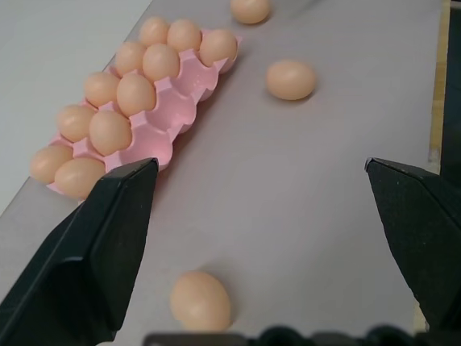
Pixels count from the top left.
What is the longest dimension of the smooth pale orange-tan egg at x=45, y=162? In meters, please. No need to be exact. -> Measured end to end, the smooth pale orange-tan egg at x=45, y=162 is approximately 0.04m.
